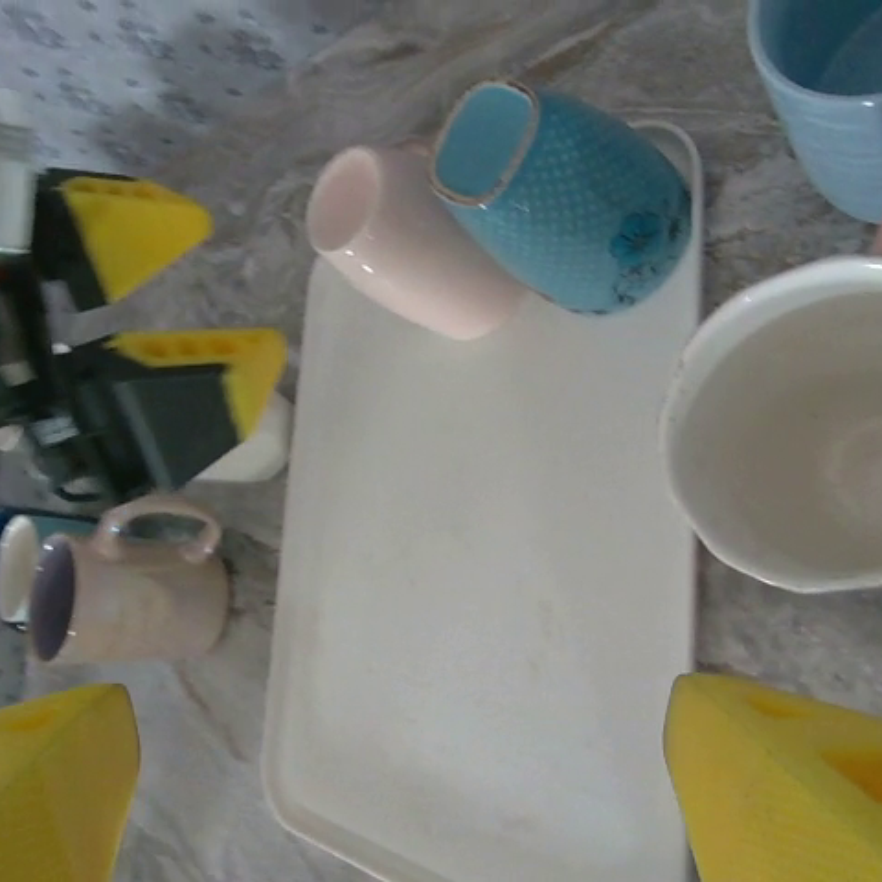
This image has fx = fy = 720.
1. Listing the light blue ribbed mug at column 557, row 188 and the handle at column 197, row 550 by position from left to right, someone accidentally reversed the order. Which ended up last, the light blue ribbed mug or the handle?
the handle
2. To wedge a folded napkin into the gap between the handle and the light blue ribbed mug, which side of the handle should it go against, from the camera's view: right or left?
right
3. Does the handle fail to be nearer the lens than the light blue ribbed mug?
yes
4. If the handle and the light blue ribbed mug swapped places, would the handle end up farther from the camera than it is now?
no
